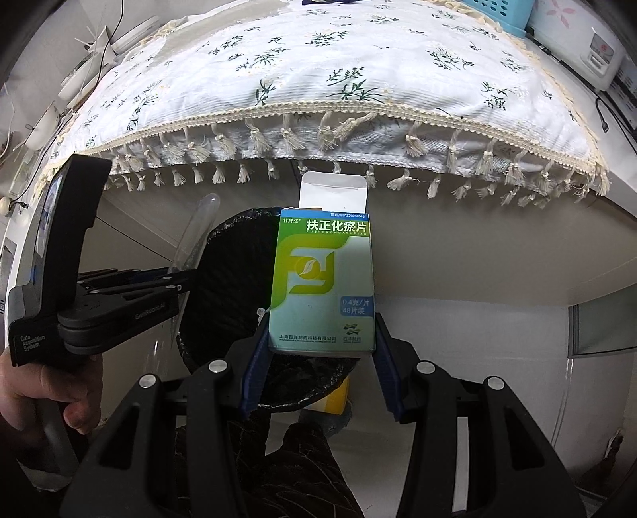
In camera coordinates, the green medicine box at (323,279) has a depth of 11.4 centimeters.
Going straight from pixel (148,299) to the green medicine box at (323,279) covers 9.9 centimeters.
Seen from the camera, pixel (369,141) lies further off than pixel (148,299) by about 5.7 centimeters.
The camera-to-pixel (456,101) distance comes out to 11.9 centimeters.
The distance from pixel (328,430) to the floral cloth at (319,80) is 95.5 centimeters.
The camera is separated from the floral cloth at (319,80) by 12.9 centimeters.
